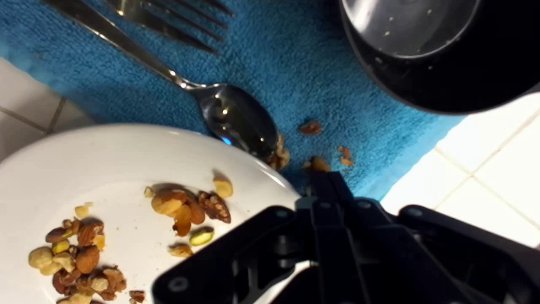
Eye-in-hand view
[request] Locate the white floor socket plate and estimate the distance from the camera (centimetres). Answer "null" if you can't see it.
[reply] null
[request] If I'm looking through this camera, how far away is the round white plate @ (x=114, y=153)? In centimetres, please. Answer "null" if you can't see it.
[reply] 15.5 cm.
[request] what is distance of the point at (x=93, y=31) to the camera
In centimetres, please.
[reply] 14.1 cm.
[request] Point to a blue terry towel. Answer "null" if you can't see it.
[reply] (x=291, y=76)
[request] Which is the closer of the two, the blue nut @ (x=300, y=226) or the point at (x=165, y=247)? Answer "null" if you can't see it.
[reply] null
[request] Locate the metal spoon with one point. Answer "null" if you can't see it.
[reply] (x=234, y=114)
